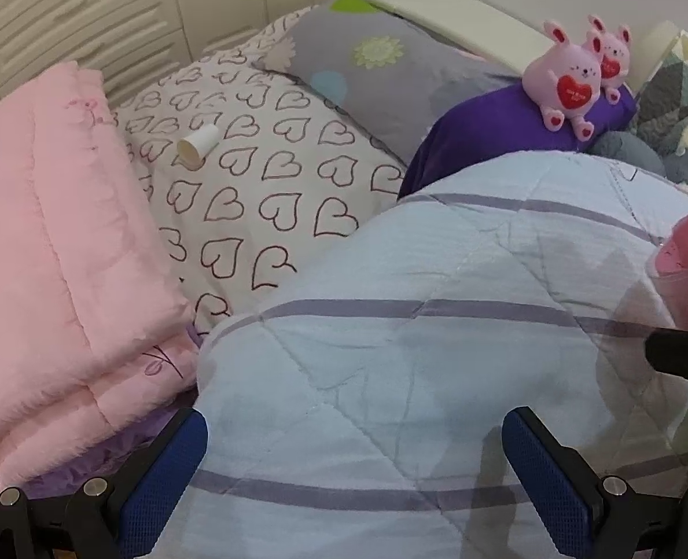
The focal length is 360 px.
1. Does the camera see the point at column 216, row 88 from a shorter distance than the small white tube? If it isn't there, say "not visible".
no
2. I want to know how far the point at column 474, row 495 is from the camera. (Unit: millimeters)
98 mm
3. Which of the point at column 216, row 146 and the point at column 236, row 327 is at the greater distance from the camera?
the point at column 216, row 146
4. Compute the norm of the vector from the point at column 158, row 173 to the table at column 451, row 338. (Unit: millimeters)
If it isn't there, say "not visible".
not visible
